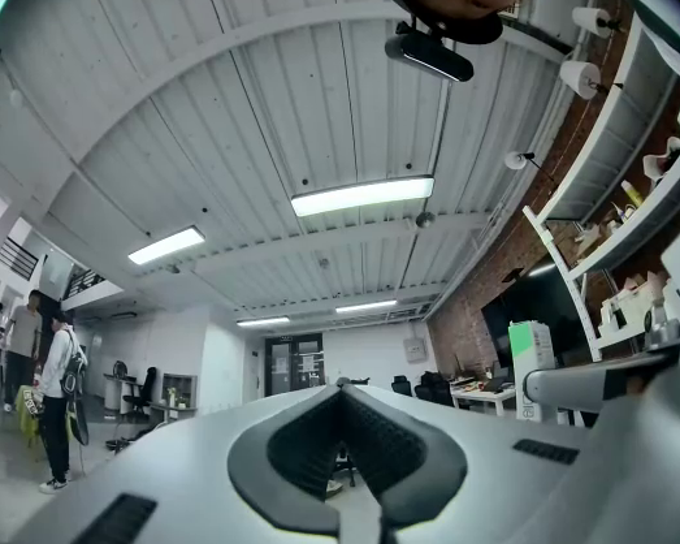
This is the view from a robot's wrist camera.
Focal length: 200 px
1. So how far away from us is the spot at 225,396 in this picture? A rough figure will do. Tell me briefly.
11 feet from the camera.
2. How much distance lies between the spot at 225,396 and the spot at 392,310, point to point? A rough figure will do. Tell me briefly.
It comes to 14 feet.
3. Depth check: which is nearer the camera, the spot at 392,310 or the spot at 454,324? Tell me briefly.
The spot at 454,324 is closest.
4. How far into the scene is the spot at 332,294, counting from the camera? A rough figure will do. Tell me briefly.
It's 14 feet away.
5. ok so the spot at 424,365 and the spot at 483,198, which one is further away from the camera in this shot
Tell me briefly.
The spot at 424,365 lies farther out.
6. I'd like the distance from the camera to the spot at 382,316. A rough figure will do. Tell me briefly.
I'd estimate 17 feet.
